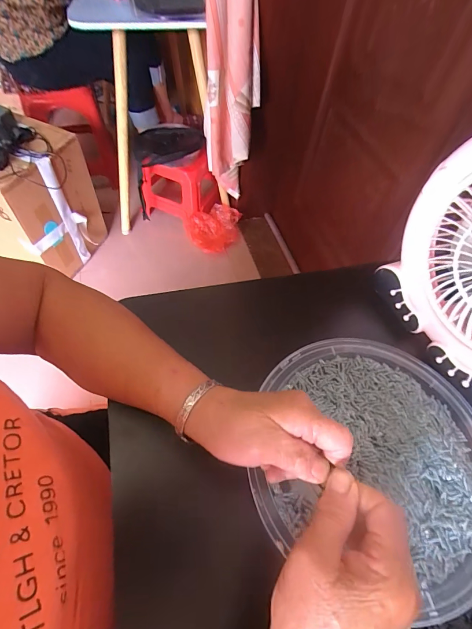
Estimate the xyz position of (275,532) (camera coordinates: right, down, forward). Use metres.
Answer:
(0.033, 0.183, 0.283)

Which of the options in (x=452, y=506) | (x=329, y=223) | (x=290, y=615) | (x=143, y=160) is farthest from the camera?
(x=329, y=223)

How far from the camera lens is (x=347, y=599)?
0.18 m

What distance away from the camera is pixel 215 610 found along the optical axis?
42.3 cm

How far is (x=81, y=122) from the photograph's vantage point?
54.68 inches

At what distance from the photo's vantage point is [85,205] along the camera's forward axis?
1250 mm

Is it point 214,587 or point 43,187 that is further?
point 43,187

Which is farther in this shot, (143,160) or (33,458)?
(143,160)

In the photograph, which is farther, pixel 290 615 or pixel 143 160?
pixel 143 160

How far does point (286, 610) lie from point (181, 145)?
1.49m

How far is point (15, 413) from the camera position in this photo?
10.16 inches

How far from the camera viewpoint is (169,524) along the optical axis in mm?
475

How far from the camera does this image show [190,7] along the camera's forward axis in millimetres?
1237

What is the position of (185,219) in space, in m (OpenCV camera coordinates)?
(-0.227, -0.432, 1.532)

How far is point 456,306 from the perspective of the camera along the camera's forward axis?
0.36m

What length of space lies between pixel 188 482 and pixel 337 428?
12.83 inches

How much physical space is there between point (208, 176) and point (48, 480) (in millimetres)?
1406

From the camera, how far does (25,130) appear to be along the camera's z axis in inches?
42.38

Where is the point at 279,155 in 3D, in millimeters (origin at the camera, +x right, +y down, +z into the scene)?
(171, -623, 1318)

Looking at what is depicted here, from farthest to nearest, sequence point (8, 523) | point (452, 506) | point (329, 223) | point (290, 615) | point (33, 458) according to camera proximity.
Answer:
point (329, 223) > point (452, 506) > point (33, 458) > point (8, 523) > point (290, 615)

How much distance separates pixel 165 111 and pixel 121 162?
496 millimetres

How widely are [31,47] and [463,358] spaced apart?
5.199 ft

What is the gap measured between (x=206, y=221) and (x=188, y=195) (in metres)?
0.14
